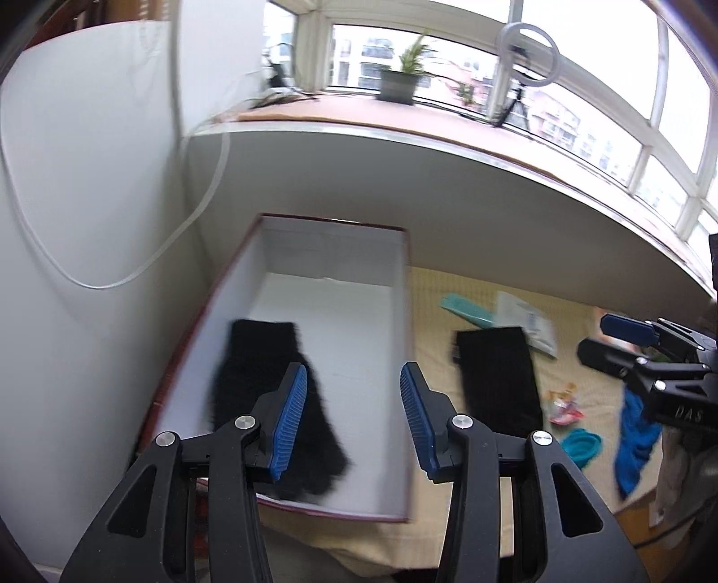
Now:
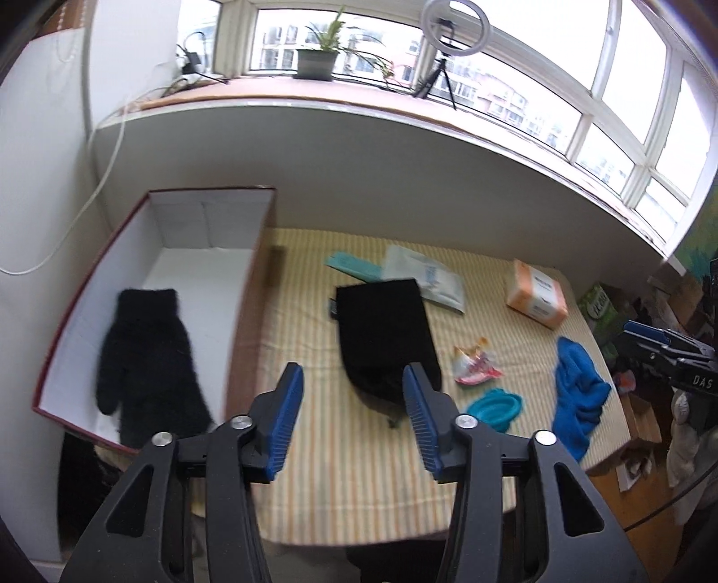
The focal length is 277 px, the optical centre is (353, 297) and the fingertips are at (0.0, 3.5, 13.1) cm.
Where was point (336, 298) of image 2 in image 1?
[457, 343]
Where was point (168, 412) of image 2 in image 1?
[307, 455]
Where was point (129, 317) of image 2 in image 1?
[246, 351]
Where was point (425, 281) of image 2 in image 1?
[528, 329]
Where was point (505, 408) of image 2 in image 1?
[587, 446]
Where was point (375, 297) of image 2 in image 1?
[489, 343]
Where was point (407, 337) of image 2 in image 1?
[516, 382]
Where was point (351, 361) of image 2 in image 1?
[473, 404]
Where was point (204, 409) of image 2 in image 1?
[342, 451]
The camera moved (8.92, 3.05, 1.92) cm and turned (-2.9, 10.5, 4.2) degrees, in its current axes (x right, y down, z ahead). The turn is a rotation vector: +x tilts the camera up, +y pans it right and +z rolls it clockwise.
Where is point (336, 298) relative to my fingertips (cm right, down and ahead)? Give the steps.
In image 1: (457, 343)
Lens distortion: too large to triangulate
Depth by eye ≈ 31.5 cm
Right of the camera = (x - centre x) * depth / focal length = (336 - 353) * 31.5 / 277 = -1.9 cm
Down from the camera = (y - centre y) * depth / focal length = (298 - 297) * 31.5 / 277 = 0.1 cm
Offset = (right, down, depth) - fingertips = (-1.9, 0.1, 31.5) - (0.0, 3.5, 13.1) = (-1.9, -3.4, 18.4) cm
Would the fingertips close on that exact spot? no
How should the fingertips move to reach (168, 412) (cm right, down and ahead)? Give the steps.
In image 1: (307, 455)
Lens distortion: too large to triangulate
Depth by eye ≈ 19.0 cm
Right of the camera ≈ -16.4 cm
Down from the camera ≈ 10.3 cm
Offset = (right, down, depth) - fingertips = (-16.4, 10.3, 19.0) - (0.0, 3.5, 13.1) = (-16.4, 6.8, 5.9) cm
Would the fingertips close on that exact spot? no
